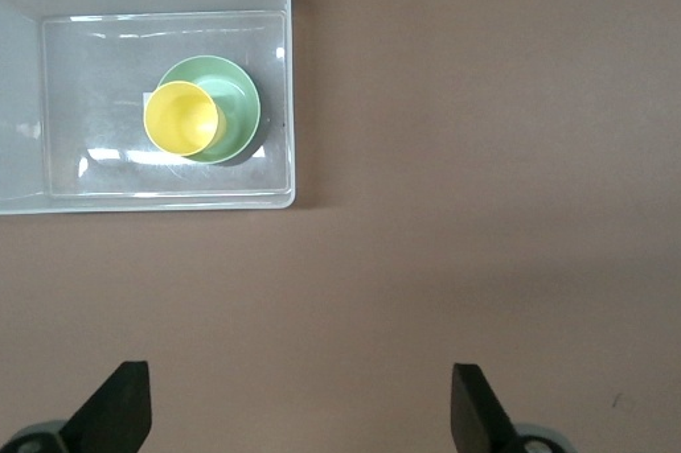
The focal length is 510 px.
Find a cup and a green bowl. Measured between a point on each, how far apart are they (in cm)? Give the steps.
Cup: pixel (184, 119), depth ~ 53.2 cm
Green bowl: pixel (221, 77), depth ~ 59.7 cm
Gap in the image plane ~ 6.4 cm
Depth gap = 59.7 - 53.2 = 6.5 cm
Total distance = sqrt(gap in the image plane**2 + depth gap**2) = sqrt(6.4**2 + 6.5**2) = 9.1 cm
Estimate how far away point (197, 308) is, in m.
0.619
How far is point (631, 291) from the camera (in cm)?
61.6
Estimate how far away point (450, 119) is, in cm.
60.7
